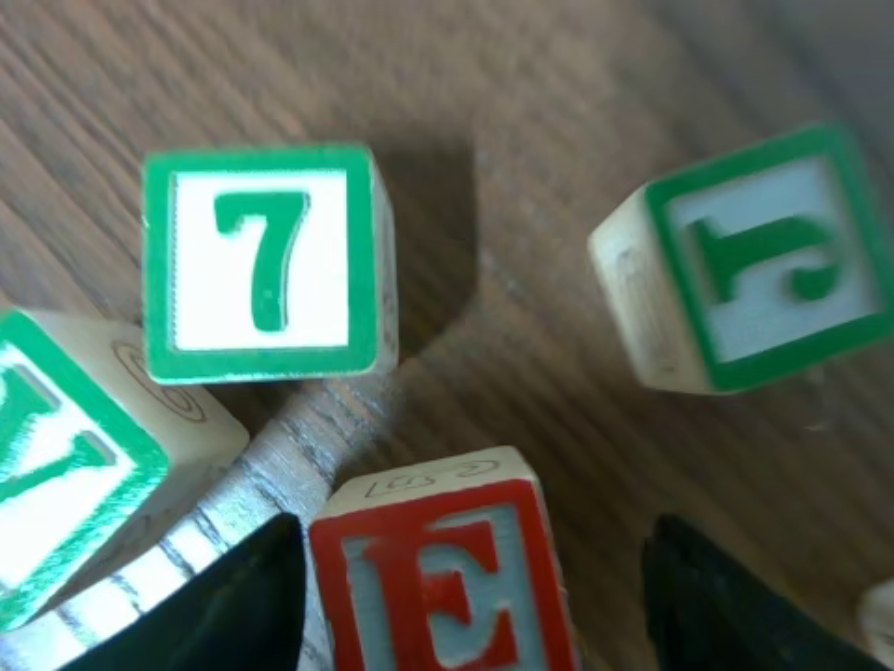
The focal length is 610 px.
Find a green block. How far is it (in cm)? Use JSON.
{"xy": [269, 263], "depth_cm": 7.7}
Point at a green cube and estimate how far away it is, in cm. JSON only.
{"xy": [745, 263], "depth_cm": 8.0}
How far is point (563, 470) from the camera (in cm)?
10.7
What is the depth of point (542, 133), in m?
0.111
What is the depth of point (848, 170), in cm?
8.1
